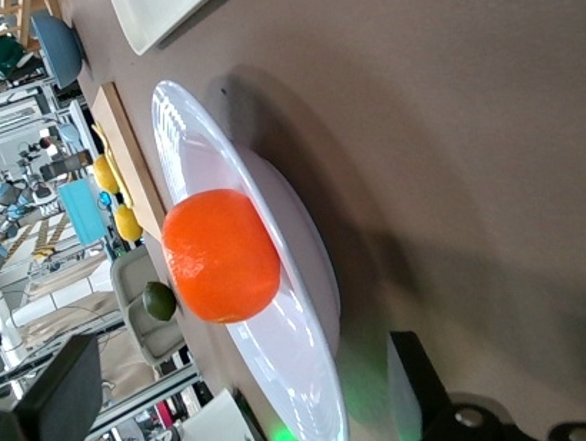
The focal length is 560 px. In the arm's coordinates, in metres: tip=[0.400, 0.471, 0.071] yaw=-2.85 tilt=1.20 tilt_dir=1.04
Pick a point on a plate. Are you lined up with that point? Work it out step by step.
Plate: pixel (287, 342)
Spot straight below the gripper: (433, 247)
Gap right in the picture ≈ -0.060 m
Gap up in the picture ≈ -0.167 m
Picture right, in the arm's axes = (cos(yaw), sin(yaw)) = (cos(-2.85), sin(-2.85)) = (-0.958, -0.287)
Picture up, in the arm's axes = (-sin(yaw), cos(yaw)) = (0.287, -0.958)
Move = gap right × picture right + gap up × picture up = -0.060 × (-0.958, -0.287) + (-0.167) × (0.287, -0.958) = (0.010, 0.177) m
New position = tip + move = (0.400, 0.471) + (0.010, 0.177) = (0.410, 0.648) m
Length of the move = √(0.010² + 0.177²) = 0.177 m
Lined up (within 0.02 m)? 0.177 ≥ 0.02, so no
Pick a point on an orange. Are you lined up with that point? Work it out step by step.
Orange: pixel (217, 248)
Spot straight below the gripper: (433, 247)
Gap right in the picture ≈ -0.084 m
Gap up in the picture ≈ -0.076 m
Picture right, in the arm's axes = (cos(yaw), sin(yaw)) = (cos(-2.85), sin(-2.85)) = (-0.958, -0.287)
Picture up, in the arm's axes = (-sin(yaw), cos(yaw)) = (0.287, -0.958)
Move = gap right × picture right + gap up × picture up = -0.084 × (-0.958, -0.287) + (-0.076) × (0.287, -0.958) = (0.059, 0.097) m
New position = tip + move = (0.400, 0.471) + (0.059, 0.097) = (0.459, 0.568) m
Length of the move = √(0.059² + 0.097²) = 0.114 m
Lined up (within 0.02 m)? 0.114 ≥ 0.02, so no
